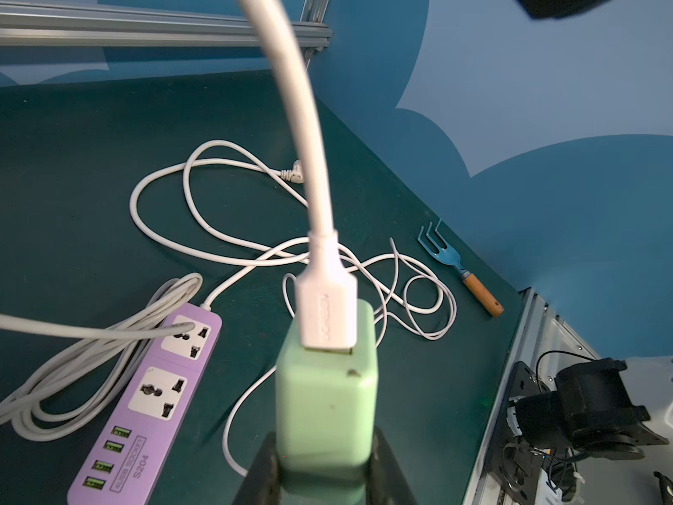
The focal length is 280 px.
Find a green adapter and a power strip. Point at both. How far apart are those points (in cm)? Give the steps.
Green adapter: pixel (326, 383), depth ≈ 6.7 cm
Power strip: pixel (119, 474), depth ≈ 20.2 cm
Difference across the image ≈ 18.2 cm
Depth difference = 20.2 - 6.7 = 13.5 cm
Distance = sqrt(difference across the image^2 + depth difference^2) = sqrt(18.2^2 + 13.5^2) = 22.7 cm
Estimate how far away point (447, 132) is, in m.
0.549
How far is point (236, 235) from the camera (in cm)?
36.5
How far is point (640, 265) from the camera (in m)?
0.472
